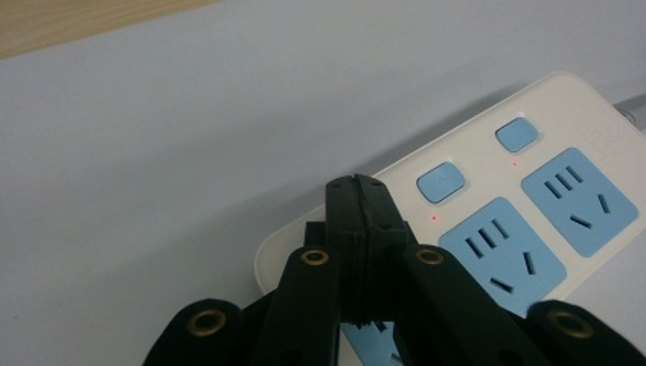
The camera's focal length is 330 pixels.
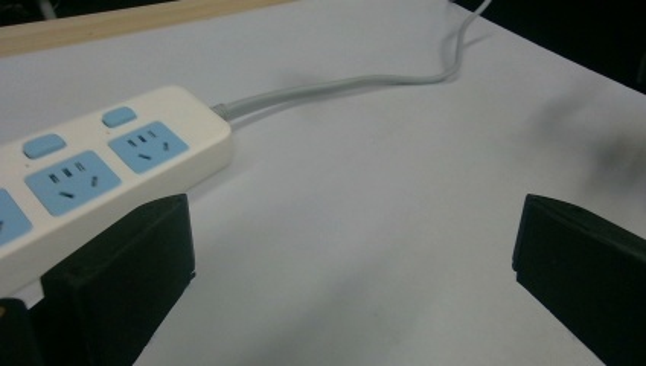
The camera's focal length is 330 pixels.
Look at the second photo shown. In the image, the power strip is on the left.
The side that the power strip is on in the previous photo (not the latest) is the right.
